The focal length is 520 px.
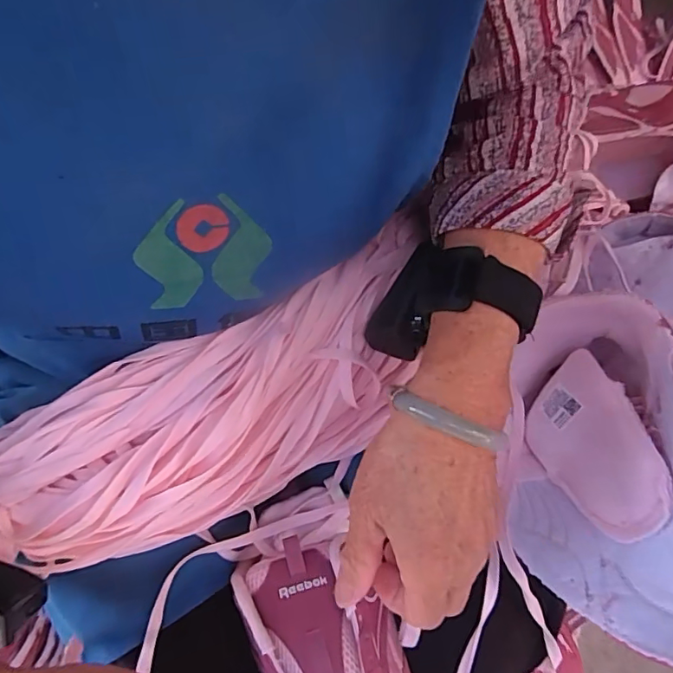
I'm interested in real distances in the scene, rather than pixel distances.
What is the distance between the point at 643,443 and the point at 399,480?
15.3 centimetres

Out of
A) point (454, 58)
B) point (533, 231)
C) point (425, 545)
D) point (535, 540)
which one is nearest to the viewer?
point (454, 58)

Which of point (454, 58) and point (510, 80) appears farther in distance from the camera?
point (510, 80)

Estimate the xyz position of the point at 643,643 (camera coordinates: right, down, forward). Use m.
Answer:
(0.153, 0.153, 0.245)

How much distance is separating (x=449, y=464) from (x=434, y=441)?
0.51 inches

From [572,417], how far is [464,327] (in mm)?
147

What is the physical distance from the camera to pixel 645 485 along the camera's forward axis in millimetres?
282

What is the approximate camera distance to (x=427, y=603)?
0.24 metres

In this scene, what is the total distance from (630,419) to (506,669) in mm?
178

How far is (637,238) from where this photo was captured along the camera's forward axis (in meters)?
0.39

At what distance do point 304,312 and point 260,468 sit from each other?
0.10m

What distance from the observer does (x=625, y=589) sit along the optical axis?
27.0cm

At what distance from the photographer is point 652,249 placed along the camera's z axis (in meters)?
0.36

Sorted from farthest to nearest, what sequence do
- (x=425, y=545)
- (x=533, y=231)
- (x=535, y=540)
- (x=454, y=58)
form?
(x=535, y=540)
(x=533, y=231)
(x=425, y=545)
(x=454, y=58)

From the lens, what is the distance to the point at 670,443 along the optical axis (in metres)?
0.28

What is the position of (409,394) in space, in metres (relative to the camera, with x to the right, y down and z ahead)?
(0.036, 0.029, 0.247)

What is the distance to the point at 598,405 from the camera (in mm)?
324

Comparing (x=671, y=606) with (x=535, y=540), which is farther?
(x=535, y=540)

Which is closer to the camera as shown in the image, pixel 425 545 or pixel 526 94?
pixel 425 545

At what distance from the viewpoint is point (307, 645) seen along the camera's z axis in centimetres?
29.2

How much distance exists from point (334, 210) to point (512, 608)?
26.7 cm

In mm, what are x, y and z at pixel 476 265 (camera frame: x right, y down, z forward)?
(68, -33, 250)

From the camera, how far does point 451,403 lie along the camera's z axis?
0.24 metres
